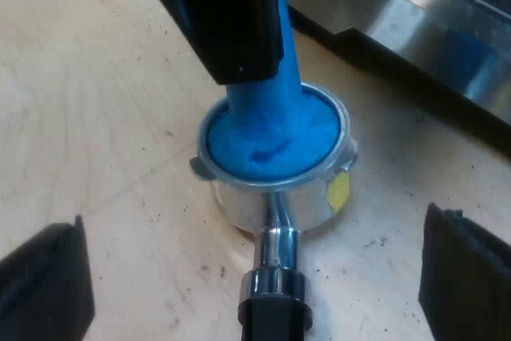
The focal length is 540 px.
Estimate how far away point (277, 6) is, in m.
0.163
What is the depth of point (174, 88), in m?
0.281
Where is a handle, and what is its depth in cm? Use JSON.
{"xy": [275, 320], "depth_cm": 17.6}
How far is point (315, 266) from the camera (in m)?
0.215
